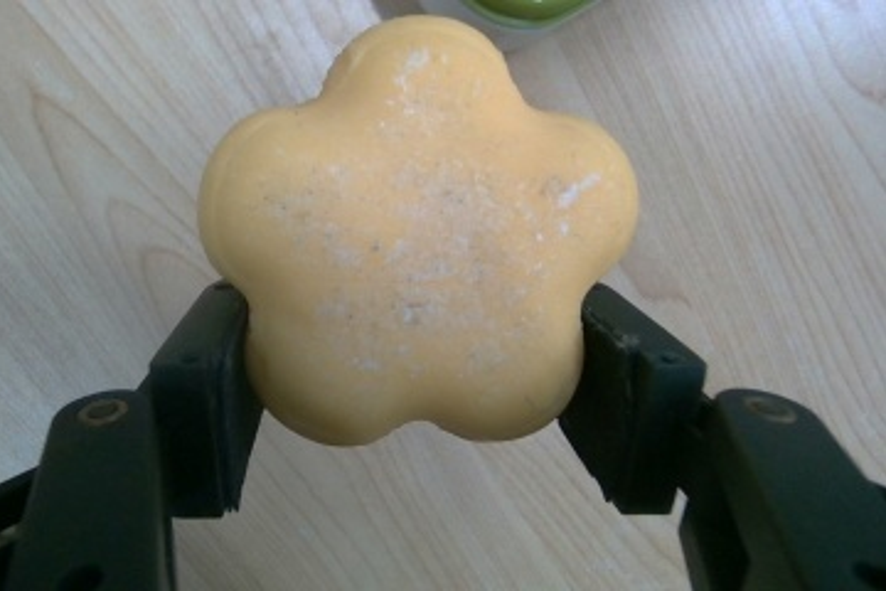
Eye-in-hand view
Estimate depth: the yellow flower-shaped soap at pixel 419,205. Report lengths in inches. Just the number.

2.7

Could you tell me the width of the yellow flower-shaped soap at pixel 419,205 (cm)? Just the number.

5.9

